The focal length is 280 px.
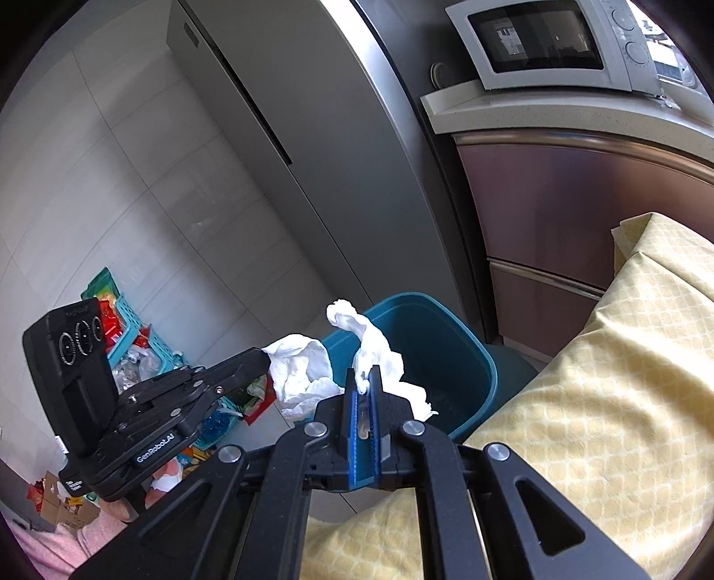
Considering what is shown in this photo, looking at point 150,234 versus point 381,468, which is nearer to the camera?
point 381,468

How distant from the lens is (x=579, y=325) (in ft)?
1.72

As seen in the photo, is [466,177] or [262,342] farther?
[262,342]

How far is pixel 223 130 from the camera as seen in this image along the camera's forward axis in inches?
36.29

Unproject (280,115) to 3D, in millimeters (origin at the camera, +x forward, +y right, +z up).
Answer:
(627, -227, 564)

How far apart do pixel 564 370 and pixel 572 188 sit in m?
0.41

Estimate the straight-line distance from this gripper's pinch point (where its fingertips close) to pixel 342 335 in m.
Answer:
0.23

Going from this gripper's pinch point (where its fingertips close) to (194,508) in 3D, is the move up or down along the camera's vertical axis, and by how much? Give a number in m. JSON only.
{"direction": "down", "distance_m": 0.017}

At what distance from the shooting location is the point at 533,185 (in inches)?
16.02

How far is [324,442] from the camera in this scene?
0.256 feet

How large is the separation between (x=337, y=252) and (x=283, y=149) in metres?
0.47

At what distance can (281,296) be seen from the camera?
138.8 centimetres

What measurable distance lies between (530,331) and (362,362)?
29.91 inches

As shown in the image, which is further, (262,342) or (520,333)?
(262,342)

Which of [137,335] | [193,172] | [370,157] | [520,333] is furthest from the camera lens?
[193,172]

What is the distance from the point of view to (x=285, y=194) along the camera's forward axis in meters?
1.02

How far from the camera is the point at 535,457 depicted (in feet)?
0.36

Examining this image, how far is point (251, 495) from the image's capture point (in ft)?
0.21

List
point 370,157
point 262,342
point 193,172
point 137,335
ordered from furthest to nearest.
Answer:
point 262,342 > point 193,172 > point 137,335 > point 370,157

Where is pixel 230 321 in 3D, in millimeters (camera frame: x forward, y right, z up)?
(1251, -638, -59)

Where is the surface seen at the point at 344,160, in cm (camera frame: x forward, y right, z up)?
(62.3, -3.7, 37.8)

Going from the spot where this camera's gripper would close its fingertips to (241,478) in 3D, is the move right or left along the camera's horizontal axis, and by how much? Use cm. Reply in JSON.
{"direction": "left", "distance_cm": 3.4}

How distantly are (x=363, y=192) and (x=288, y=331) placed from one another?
971 mm

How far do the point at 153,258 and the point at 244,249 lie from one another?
44.3 centimetres

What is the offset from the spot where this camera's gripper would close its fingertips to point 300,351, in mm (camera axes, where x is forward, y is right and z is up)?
(41, -38, 10)

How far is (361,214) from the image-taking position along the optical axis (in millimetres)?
767
